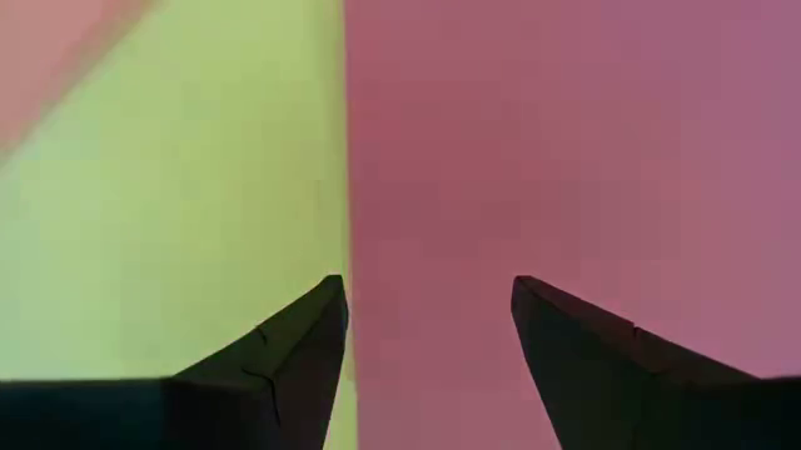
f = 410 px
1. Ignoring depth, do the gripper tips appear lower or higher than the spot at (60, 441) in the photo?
higher
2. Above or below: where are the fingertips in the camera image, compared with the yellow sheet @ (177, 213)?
below
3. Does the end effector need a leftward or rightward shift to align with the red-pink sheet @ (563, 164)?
right
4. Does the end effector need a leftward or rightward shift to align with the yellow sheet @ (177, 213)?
left
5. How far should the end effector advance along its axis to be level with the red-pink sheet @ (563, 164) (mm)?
roughly 33 mm
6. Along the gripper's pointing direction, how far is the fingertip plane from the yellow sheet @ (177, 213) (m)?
roughly 0.023 m
